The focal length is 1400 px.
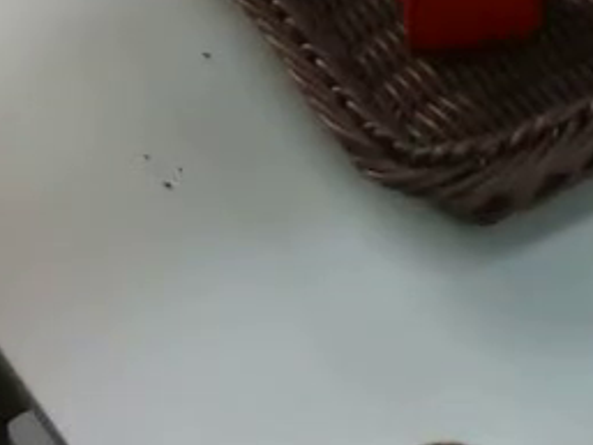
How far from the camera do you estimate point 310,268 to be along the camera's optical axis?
48.4 cm

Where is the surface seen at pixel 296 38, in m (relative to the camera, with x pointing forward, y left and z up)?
(0.473, 0.000, 0.063)

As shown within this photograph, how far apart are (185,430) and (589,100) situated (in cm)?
16.4

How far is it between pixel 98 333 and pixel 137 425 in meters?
0.039

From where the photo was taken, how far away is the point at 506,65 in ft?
1.716

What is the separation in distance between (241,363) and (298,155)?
0.092 meters

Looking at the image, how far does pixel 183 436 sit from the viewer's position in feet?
1.463

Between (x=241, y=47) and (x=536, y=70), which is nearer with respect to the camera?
(x=536, y=70)

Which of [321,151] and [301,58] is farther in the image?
[321,151]

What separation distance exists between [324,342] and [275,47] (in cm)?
10.2

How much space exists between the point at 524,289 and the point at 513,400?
4.4 cm

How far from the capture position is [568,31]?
532 mm

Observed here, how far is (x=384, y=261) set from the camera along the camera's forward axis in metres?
0.483

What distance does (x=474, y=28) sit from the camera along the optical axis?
52.0 cm

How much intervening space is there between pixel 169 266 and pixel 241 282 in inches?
1.05

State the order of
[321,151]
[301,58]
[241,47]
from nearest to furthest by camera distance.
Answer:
[301,58] < [321,151] < [241,47]

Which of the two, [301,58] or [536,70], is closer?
[301,58]

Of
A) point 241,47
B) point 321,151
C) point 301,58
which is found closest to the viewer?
point 301,58

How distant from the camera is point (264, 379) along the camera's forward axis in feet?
1.499

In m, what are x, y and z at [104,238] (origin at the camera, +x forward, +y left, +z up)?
(0.499, 0.067, -0.006)

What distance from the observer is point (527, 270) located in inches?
18.76

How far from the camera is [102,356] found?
18.42 inches

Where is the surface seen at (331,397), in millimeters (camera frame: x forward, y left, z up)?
(451, -11, -56)
